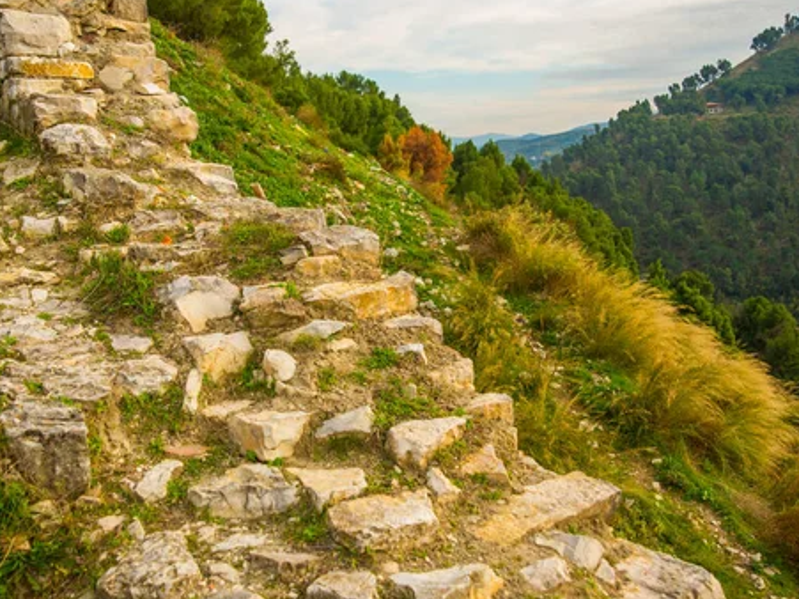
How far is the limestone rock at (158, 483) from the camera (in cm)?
280.5
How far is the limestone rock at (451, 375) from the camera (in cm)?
388.1
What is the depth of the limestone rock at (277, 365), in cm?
351.0
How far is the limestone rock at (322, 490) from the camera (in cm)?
284.8
